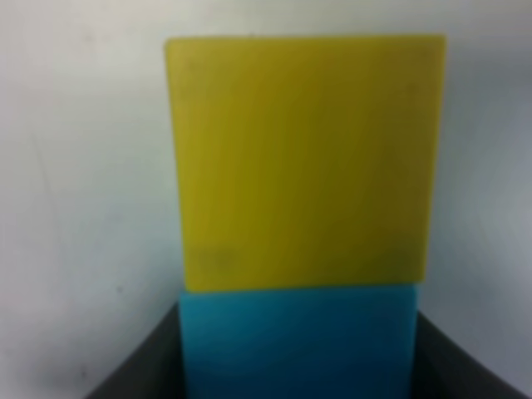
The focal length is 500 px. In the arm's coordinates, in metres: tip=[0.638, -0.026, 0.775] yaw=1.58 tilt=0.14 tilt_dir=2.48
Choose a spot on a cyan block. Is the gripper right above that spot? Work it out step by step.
Cyan block: at (298, 342)
Where the gripper would land: (278, 326)
Gap right in the picture ≈ 0.000 m
Gap up in the picture ≈ 0.009 m, after correcting for the viewing angle (in raw pixels, the point is below the landing spot)
Picture right, in the arm's axes = (cos(yaw), sin(yaw)) = (cos(1.58), sin(1.58)) = (-0.009, 1.000)
Picture up, in the arm's axes = (-sin(yaw), cos(yaw)) = (-1.000, -0.009)
Move = gap right * picture right + gap up * picture up = 0.000 * (-0.009, 1.000) + 0.009 * (-1.000, -0.009) = (-0.009, 0.000) m
Target = tip + move = (0.638, -0.026) + (-0.009, 0.000) = (0.629, -0.026) m
Length of the move = sqrt((-0.009)^2 + 0.000^2) = 0.009 m
Lined up (within 0.02 m)? 0.009 < 0.02, so yes
